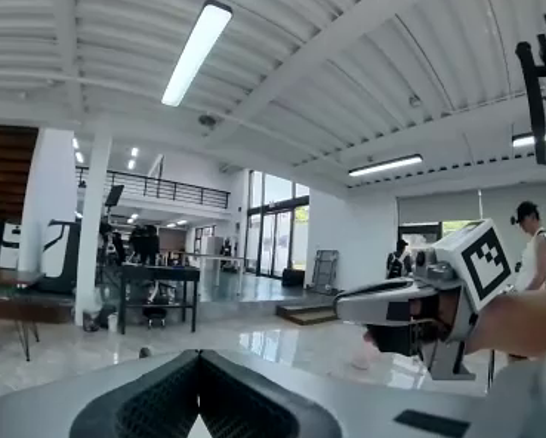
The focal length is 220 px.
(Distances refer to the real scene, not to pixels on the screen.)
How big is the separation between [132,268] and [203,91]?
2.292m

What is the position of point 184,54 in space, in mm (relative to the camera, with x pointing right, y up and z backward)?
(-590, 1305, -1451)

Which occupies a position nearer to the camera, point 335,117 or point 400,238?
point 335,117

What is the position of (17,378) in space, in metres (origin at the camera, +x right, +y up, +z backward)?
(-1.786, -1.188, -0.677)

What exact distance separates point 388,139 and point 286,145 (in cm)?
156.9

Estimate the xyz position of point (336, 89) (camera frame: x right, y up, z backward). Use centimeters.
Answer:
(75.7, 141.5, -241.8)

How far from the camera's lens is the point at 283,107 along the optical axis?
2.770 metres

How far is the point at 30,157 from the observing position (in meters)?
2.190

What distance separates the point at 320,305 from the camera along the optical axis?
457.0cm

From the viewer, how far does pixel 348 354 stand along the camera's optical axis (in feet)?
8.777

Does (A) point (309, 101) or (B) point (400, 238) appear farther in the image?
(B) point (400, 238)

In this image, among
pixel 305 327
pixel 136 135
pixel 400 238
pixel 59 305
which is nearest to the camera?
pixel 59 305

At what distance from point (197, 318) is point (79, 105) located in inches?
137.95

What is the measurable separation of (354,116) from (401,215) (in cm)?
309.9

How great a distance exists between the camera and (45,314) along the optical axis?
5.362ft

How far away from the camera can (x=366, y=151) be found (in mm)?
3704

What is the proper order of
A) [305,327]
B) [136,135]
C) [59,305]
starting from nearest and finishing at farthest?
[59,305]
[136,135]
[305,327]

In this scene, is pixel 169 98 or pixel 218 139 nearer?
pixel 169 98

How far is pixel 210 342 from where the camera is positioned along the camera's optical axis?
8.022ft

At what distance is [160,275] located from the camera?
2456 millimetres

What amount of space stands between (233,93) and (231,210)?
3.313 m

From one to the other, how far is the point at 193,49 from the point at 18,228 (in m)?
3.591

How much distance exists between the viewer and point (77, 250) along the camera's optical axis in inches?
88.57
